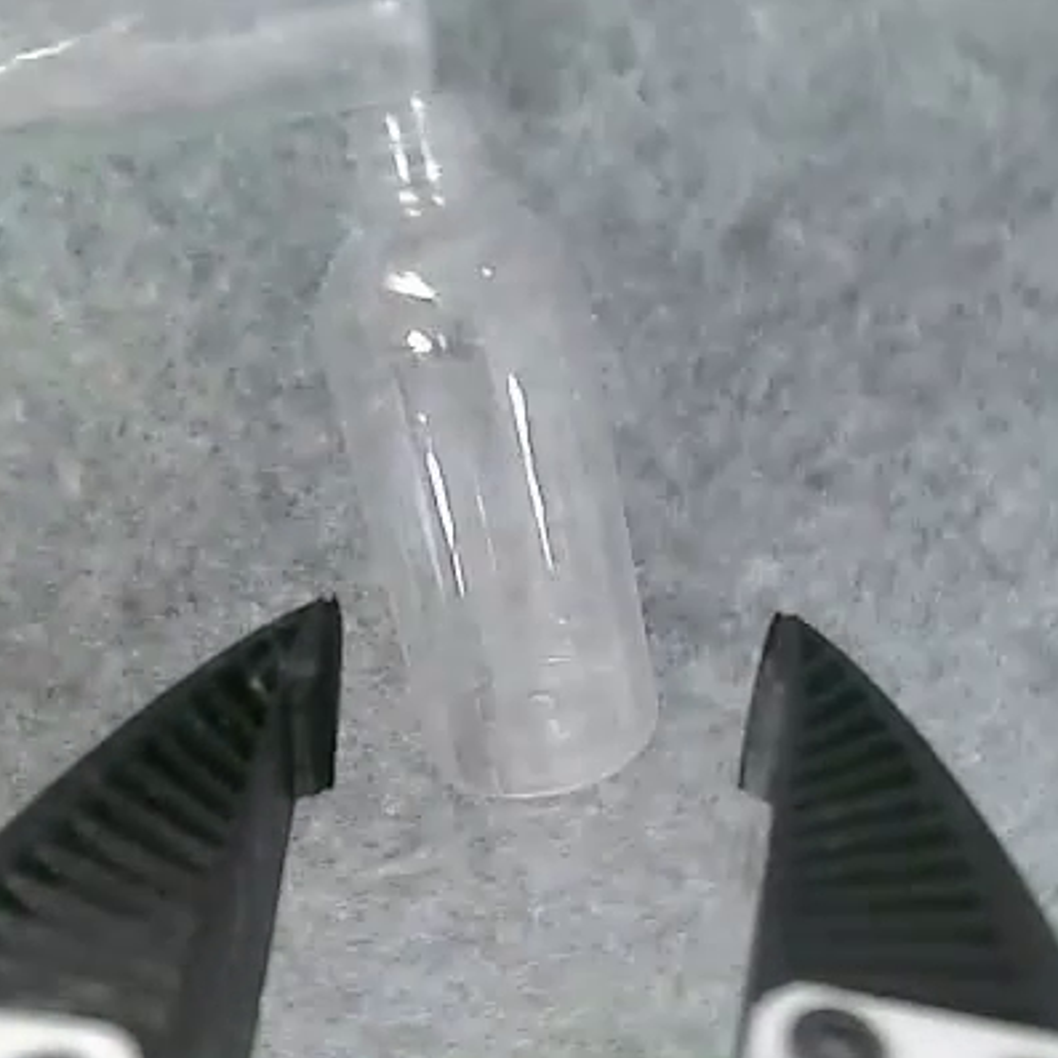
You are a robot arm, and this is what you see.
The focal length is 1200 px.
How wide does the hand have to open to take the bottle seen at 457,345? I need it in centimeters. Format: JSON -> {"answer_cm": 4.7}
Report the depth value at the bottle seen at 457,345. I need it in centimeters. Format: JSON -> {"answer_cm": 21.7}
